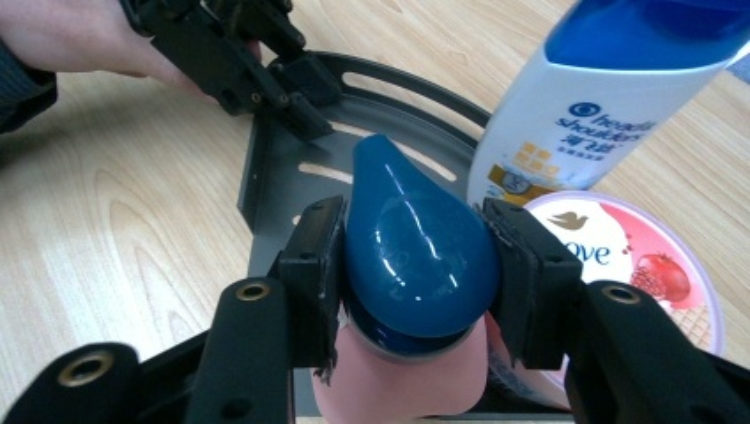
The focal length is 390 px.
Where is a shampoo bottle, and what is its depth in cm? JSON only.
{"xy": [600, 106], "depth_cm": 13.7}
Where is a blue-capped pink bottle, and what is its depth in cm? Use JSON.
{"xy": [416, 246], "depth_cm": 8.8}
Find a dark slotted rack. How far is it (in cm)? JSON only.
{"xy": [283, 177], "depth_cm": 25.9}
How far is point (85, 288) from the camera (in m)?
0.219
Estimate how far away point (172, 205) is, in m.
0.246
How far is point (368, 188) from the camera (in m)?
0.106
